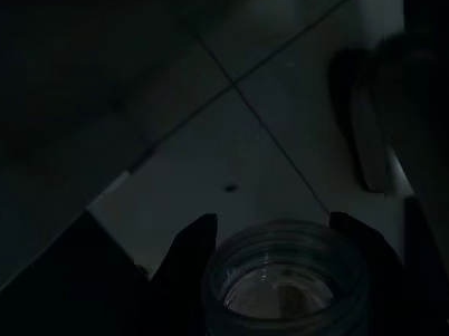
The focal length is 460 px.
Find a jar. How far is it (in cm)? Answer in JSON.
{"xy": [284, 286], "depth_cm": 8.9}
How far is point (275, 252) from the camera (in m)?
0.090
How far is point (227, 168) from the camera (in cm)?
66.3
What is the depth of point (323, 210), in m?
0.671
